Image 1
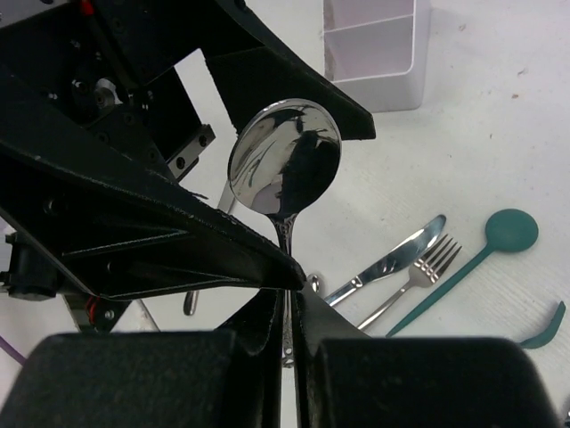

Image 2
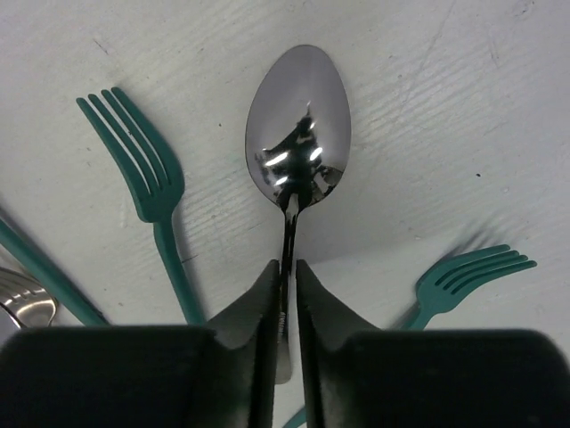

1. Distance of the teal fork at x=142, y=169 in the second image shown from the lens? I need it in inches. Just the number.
4.9
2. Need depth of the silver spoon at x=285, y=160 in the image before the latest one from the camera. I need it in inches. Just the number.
5.1
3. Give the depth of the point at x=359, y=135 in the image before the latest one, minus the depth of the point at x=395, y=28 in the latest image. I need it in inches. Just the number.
2.1
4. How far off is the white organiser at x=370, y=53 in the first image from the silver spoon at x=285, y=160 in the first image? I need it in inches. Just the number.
12.2
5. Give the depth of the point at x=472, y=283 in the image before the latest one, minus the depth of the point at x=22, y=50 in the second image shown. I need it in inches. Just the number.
8.4
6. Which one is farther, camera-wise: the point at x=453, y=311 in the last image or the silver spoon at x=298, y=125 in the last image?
point at x=453, y=311 in the last image
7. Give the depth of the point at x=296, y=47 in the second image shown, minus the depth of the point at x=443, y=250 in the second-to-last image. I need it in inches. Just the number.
-9.3
